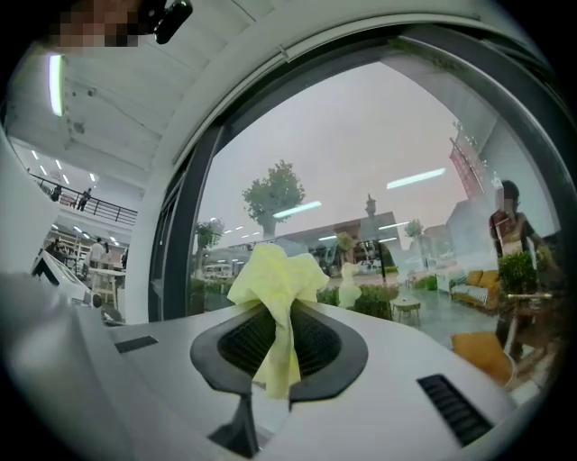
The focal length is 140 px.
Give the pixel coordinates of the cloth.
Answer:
(275, 284)

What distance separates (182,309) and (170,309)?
6.4 cm

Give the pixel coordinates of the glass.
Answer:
[361, 181]

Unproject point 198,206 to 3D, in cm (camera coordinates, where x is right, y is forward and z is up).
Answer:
(-56.8, 78.4, 15.9)

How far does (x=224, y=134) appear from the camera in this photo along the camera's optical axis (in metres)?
1.028

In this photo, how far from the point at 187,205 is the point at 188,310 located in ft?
2.001

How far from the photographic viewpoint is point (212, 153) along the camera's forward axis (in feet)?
2.999

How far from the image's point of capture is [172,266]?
58.7 centimetres

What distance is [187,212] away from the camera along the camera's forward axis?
71.1 cm

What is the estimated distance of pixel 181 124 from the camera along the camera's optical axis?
101.5 cm

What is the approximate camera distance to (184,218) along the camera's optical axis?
2.272 feet

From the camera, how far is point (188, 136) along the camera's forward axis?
3.696ft

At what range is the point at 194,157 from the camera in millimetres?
796

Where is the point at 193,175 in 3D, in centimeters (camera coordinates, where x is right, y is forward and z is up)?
(-62.8, 77.5, 37.9)
